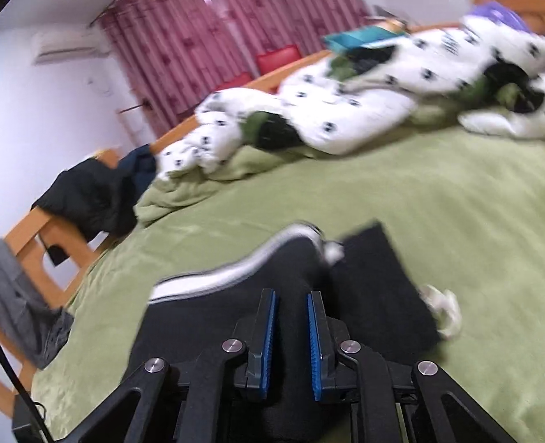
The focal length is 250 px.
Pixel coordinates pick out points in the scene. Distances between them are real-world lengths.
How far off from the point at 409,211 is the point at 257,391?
0.322m

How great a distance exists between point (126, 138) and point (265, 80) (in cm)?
181.5

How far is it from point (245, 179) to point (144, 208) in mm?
471

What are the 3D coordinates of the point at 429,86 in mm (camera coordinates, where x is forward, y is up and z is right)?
(405, 292, 324)

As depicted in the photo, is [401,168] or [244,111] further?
[244,111]

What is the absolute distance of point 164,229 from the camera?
30.31 inches

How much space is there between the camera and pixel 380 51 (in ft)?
1.553

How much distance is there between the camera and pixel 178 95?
2.154 metres

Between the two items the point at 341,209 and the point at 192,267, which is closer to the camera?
the point at 341,209

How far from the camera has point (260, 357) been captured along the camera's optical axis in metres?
0.072

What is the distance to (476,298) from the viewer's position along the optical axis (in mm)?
167

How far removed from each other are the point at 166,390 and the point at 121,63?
3025 mm

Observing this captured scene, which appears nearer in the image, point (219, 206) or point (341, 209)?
point (341, 209)

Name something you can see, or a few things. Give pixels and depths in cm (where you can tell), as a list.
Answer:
- pants [225, 322]
- spotted white quilt [348, 108]: 51.8 cm

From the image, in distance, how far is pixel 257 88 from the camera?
900 millimetres

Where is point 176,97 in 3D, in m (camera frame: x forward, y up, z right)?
(2.165, 1.224, -0.958)

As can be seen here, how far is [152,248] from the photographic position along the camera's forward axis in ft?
2.250

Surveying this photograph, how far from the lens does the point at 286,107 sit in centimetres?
63.9
